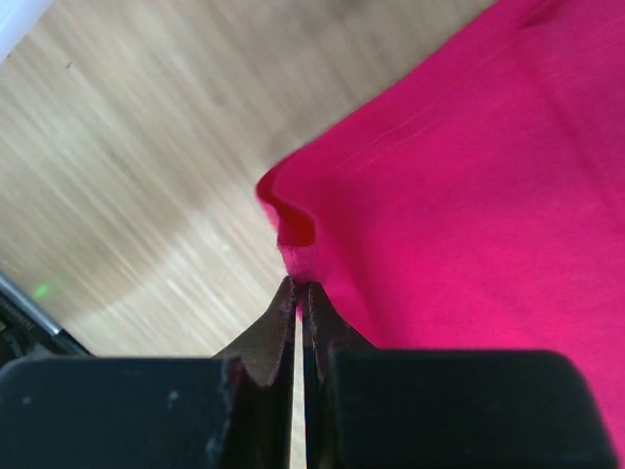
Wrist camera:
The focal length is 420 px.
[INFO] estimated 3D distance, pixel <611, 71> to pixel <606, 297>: 0.10 meters.
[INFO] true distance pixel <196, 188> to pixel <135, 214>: 0.04 meters.
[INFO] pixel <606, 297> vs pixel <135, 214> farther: Pixel <135, 214>.
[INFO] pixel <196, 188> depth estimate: 0.21 meters.
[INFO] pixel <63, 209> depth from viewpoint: 0.24 meters.
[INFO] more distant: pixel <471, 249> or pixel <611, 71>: Pixel <471, 249>.
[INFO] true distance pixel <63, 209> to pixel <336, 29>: 0.19 meters.
